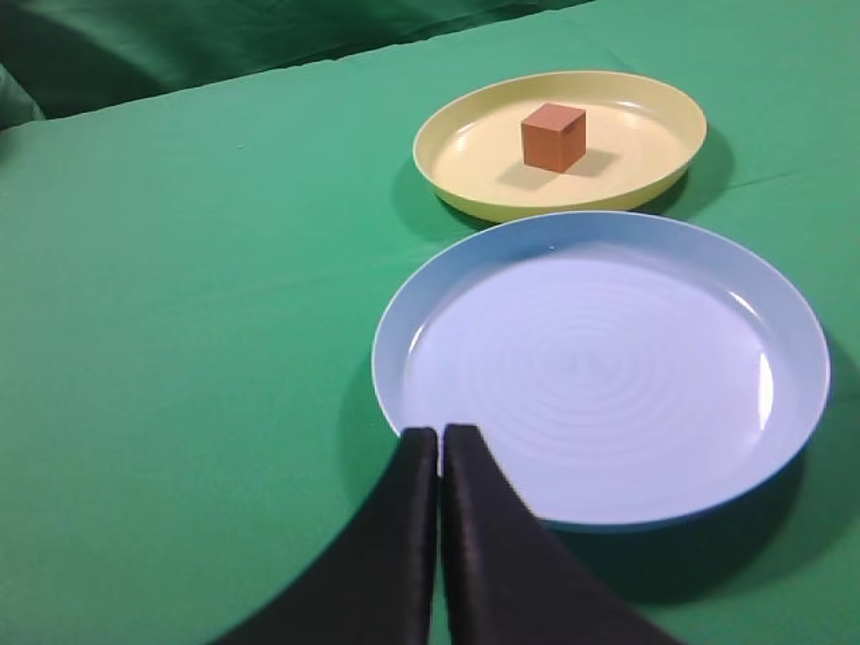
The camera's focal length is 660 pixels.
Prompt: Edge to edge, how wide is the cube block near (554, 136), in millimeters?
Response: Something like 43 mm.

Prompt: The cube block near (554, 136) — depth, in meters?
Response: It's roughly 0.443 m from the lens.

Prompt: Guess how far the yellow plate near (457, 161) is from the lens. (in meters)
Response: I'd say 0.489 m.

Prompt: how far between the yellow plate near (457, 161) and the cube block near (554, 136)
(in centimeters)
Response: Roughly 7.8 cm in a straight line.

